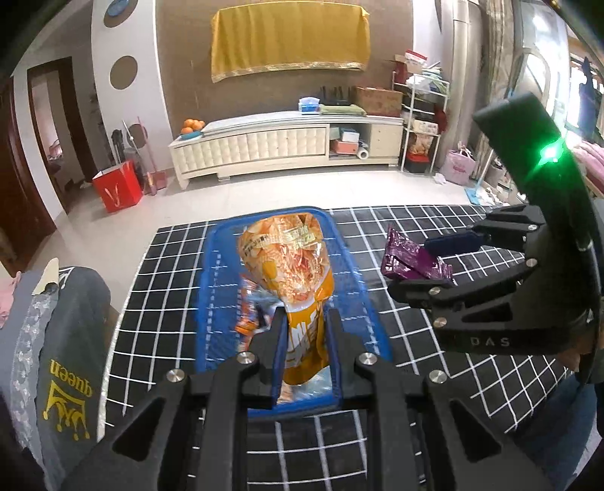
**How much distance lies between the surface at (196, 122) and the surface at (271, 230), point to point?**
About 172.6 cm.

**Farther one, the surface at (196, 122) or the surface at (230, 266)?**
The surface at (196, 122).

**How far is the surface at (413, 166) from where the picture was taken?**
About 162.4 cm.

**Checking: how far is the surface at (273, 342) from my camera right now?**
About 9.0 cm.

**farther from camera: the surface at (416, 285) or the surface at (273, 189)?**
The surface at (273, 189).

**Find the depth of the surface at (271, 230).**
About 12.5 cm.

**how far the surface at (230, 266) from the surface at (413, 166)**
About 176.6 cm.

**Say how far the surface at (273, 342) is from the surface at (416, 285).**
About 9.6 cm.

